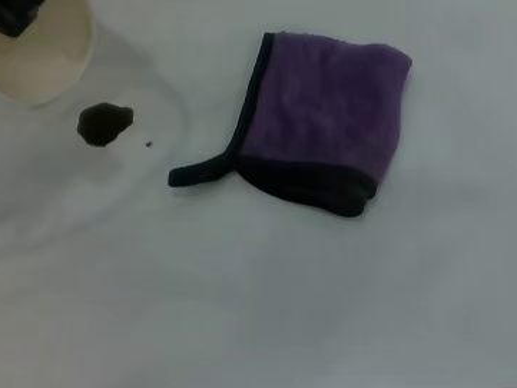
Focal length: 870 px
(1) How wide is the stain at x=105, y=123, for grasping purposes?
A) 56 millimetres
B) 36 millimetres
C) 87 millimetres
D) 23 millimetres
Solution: B
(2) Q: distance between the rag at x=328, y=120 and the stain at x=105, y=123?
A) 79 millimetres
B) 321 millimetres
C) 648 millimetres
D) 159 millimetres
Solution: D
